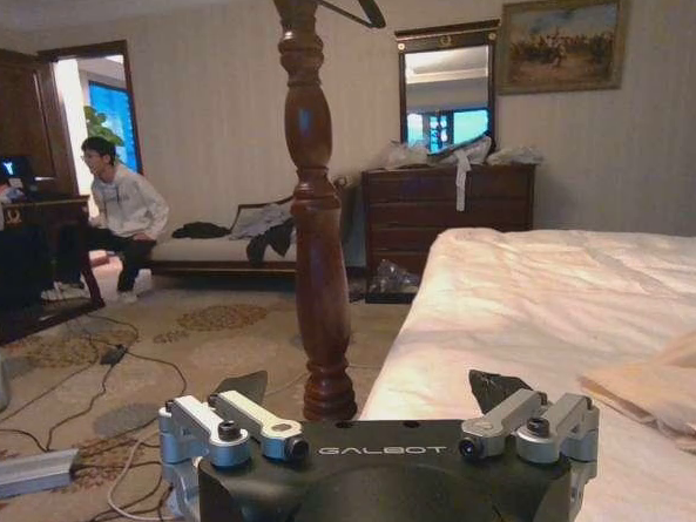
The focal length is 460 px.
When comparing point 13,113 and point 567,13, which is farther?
point 13,113

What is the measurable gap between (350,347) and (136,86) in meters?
3.27

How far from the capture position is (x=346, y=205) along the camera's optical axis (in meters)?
3.45

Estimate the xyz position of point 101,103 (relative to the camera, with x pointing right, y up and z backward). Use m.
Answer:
(-2.397, 1.528, -4.475)

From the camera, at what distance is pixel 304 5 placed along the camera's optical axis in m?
0.74

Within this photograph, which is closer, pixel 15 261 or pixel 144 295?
pixel 15 261

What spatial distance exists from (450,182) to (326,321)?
259.6 centimetres

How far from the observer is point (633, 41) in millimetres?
3266

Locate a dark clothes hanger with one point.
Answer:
[365, 7]

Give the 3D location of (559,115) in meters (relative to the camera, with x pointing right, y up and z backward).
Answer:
(1.561, 1.077, -3.453)

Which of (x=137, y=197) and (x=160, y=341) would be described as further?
(x=137, y=197)

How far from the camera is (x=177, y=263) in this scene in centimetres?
352.3

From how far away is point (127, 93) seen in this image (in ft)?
13.72

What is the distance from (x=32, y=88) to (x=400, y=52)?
10.879ft

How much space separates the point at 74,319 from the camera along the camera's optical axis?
3.05 metres

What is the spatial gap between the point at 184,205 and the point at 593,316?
13.213 feet

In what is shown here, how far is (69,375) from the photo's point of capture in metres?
2.14

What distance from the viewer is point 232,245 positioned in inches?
135.02
